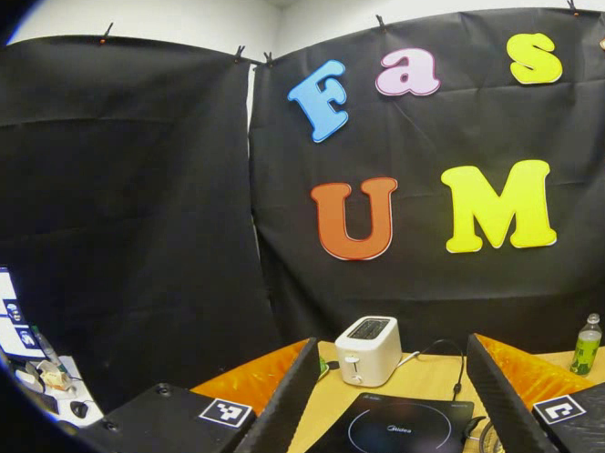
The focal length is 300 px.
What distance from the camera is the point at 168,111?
0.965 m

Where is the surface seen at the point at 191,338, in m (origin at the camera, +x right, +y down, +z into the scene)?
(-0.436, 0.451, 0.950)

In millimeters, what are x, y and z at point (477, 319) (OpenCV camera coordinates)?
(520, 346, 744)

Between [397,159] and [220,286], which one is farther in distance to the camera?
[220,286]

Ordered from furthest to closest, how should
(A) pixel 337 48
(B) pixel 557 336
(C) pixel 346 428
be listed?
(A) pixel 337 48 → (B) pixel 557 336 → (C) pixel 346 428

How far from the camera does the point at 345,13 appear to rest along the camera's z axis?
1.226 m

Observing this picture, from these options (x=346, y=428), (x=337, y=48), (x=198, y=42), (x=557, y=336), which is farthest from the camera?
(x=198, y=42)

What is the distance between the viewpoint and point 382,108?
88.2 centimetres

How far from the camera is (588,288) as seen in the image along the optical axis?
0.527 metres

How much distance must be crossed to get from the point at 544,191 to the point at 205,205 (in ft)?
3.723

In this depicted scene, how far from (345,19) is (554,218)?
153.5 cm

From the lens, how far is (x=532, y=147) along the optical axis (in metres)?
0.614

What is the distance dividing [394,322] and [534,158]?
0.685 m

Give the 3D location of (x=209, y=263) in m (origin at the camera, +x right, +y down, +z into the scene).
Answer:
(-0.353, 0.151, 1.041)

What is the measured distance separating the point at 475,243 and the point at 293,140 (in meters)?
0.783

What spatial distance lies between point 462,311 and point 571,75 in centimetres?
96.0

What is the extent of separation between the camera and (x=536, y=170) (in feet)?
2.012

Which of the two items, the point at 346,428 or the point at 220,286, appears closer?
the point at 346,428

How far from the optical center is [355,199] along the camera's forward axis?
960mm

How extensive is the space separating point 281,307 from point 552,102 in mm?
1304

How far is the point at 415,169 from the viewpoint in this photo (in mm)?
834

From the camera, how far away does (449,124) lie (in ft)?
2.464

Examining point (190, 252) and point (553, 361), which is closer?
point (553, 361)
